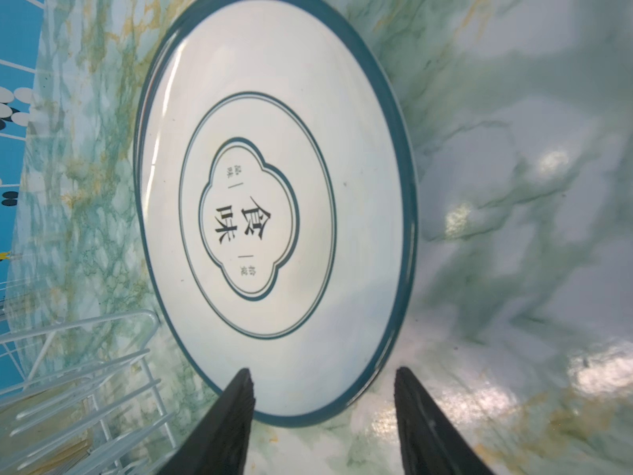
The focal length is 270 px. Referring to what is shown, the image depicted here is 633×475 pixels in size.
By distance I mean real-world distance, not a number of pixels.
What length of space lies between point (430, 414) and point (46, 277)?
0.568 metres

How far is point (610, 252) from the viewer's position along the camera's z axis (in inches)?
3.02

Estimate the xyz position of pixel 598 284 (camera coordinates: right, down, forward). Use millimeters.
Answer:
(87, 13, 79)

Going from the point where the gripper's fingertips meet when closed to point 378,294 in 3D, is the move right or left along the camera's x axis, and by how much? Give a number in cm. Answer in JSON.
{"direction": "right", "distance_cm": 2.5}

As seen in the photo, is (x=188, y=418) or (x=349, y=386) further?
(x=188, y=418)

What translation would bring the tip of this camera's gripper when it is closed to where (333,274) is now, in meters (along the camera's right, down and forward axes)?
(0.007, -0.032, 0.027)

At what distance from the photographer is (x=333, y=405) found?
0.129 metres

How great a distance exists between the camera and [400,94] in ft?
0.333

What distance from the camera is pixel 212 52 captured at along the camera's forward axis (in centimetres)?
13.4

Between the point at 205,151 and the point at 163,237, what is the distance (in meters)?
0.074

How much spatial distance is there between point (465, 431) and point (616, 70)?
12.6 centimetres

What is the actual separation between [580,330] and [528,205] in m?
0.041

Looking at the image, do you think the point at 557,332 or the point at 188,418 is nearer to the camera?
the point at 557,332

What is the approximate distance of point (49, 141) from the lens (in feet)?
1.055

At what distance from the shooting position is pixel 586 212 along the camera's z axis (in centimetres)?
7.8

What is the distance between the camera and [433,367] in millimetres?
111

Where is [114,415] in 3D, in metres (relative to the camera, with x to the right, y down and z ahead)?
(-0.252, 0.207, 0.341)

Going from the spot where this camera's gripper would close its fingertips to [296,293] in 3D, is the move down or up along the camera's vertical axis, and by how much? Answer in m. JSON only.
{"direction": "up", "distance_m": 0.021}

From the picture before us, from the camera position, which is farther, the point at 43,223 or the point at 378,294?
the point at 43,223

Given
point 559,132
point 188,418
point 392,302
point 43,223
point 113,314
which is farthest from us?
point 43,223

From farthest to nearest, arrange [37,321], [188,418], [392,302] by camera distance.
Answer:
[37,321] > [188,418] > [392,302]

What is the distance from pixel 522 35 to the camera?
0.079 m

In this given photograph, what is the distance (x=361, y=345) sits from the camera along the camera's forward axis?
0.391 ft

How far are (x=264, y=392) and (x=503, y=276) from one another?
0.434 feet

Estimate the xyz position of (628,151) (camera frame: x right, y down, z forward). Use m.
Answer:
(0.088, -0.023, 0.071)

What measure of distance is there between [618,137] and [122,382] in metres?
0.426

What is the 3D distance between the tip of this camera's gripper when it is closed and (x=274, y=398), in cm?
6.9
